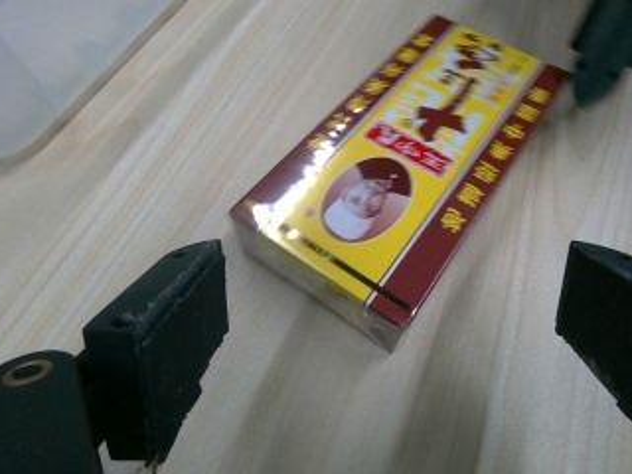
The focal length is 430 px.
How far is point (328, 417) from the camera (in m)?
0.12
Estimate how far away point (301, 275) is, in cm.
12.7
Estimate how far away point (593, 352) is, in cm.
8.4
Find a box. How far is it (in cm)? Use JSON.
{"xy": [354, 220], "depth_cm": 12.2}
